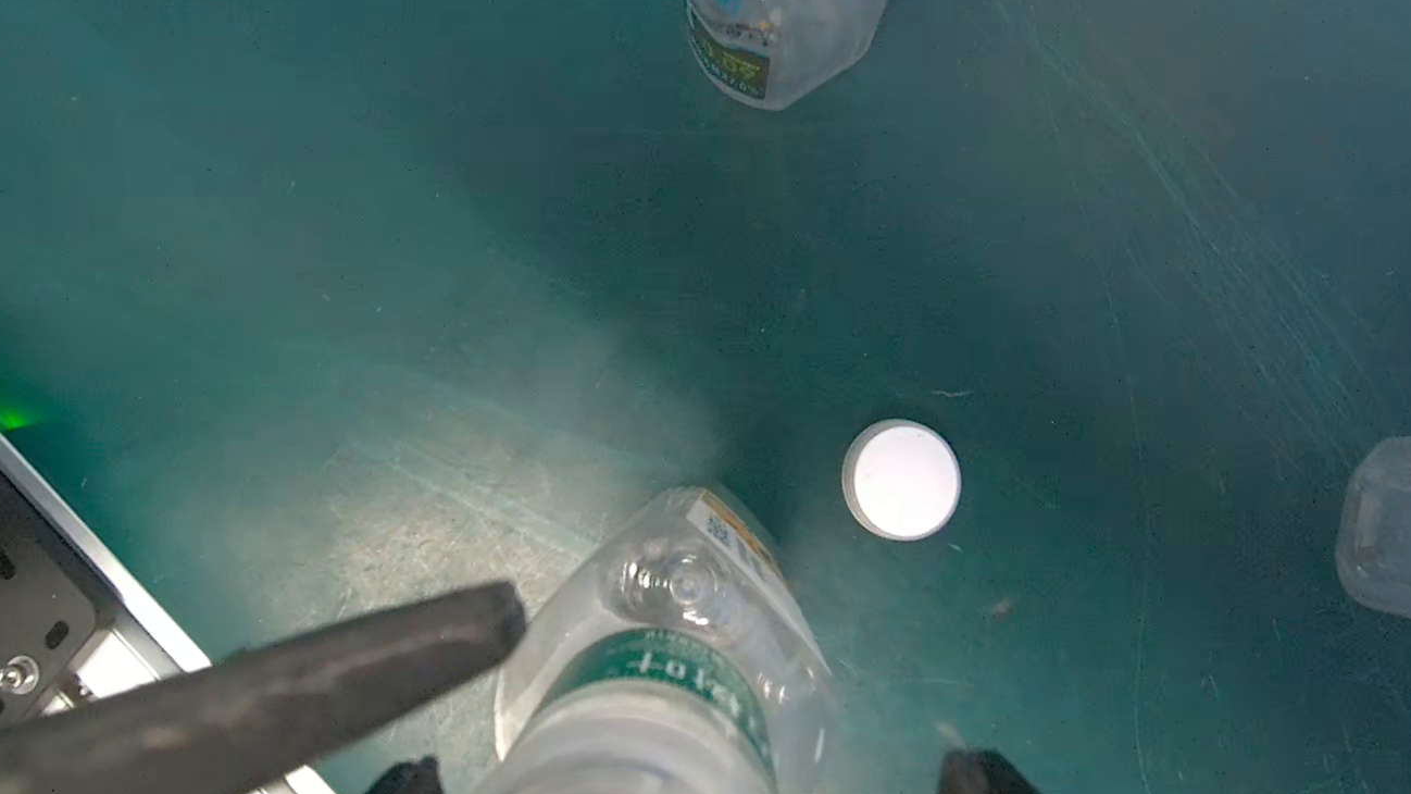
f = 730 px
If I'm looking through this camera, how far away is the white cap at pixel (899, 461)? Roughly 26.6cm
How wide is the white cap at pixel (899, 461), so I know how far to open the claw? Roughly 4.2cm
